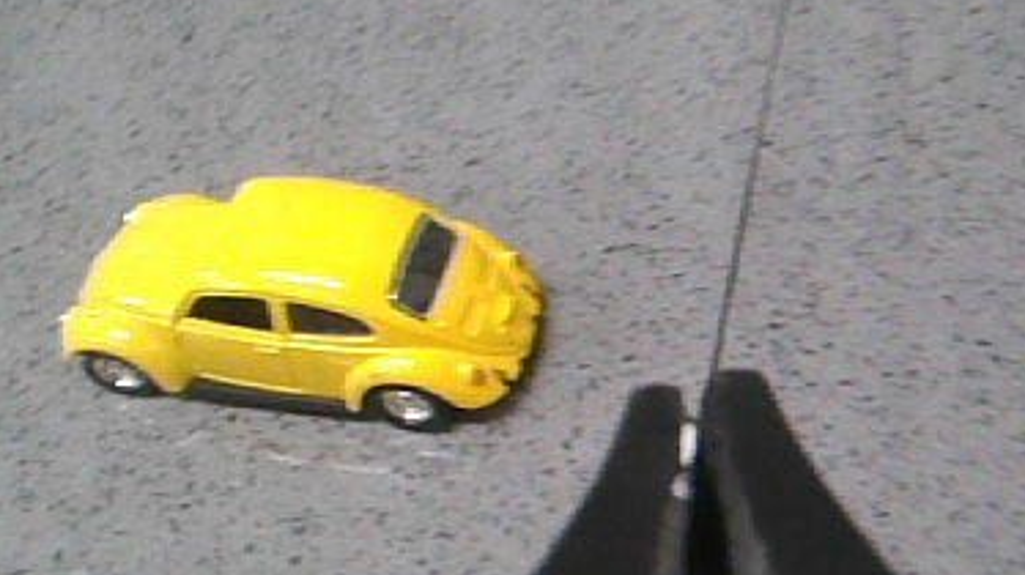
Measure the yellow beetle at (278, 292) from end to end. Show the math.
Actual size: about 9.9 cm
Edges: (91, 269), (534, 324)
Apparent size = sqrt((534 - 91)^2 + (324 - 269)^2) = 446 px
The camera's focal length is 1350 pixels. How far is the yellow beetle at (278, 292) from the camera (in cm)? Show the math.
Distance = focal length * actual size / apparent size = 1350 * 9.9 / 446 = 30.0 cm
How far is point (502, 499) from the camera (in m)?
0.289
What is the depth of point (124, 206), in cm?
35.5
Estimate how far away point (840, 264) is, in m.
0.333
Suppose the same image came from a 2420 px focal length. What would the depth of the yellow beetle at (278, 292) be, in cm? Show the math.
Distance = focal length * actual size / apparent size = 2420 * 9.9 / 446 = 53.7 cm
